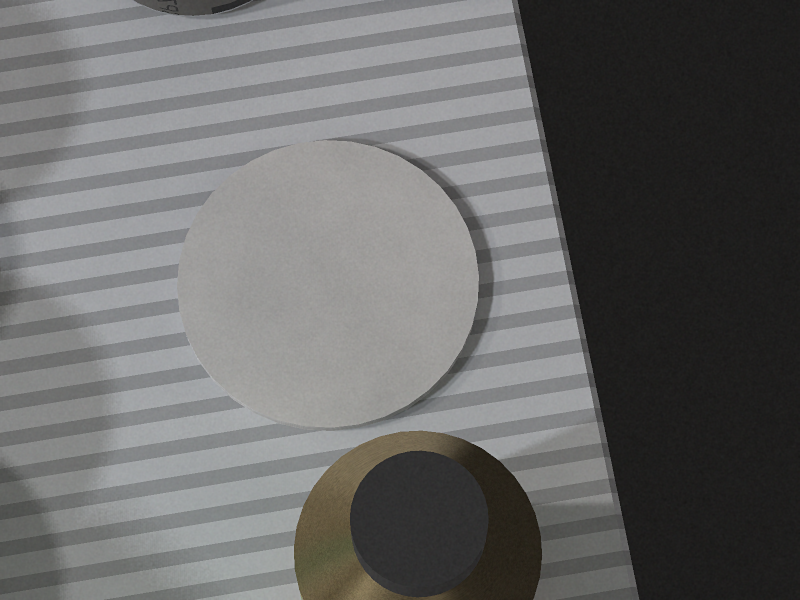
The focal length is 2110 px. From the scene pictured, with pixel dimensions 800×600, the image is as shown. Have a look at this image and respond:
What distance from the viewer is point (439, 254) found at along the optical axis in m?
0.602

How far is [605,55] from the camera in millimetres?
1475

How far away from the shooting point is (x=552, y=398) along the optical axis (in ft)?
1.948

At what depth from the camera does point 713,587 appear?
1363mm

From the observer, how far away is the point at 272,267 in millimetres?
601

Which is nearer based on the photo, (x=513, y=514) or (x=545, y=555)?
(x=513, y=514)

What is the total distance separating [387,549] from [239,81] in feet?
0.695

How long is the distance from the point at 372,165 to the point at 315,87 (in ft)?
0.103

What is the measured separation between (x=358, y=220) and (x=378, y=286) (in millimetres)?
21

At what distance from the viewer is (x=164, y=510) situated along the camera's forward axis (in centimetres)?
58.4

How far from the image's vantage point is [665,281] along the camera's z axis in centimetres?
142.5

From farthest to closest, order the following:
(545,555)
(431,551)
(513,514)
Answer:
(545,555)
(513,514)
(431,551)

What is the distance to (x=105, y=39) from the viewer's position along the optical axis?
627 mm

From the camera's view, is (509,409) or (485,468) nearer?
(485,468)

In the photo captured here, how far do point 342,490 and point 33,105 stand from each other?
0.640ft

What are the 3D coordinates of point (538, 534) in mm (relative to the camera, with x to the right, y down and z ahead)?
(32, 55, 492)

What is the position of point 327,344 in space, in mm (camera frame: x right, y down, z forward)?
(-20, 13, 594)

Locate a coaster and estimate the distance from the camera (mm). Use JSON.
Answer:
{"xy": [328, 285], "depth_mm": 599}
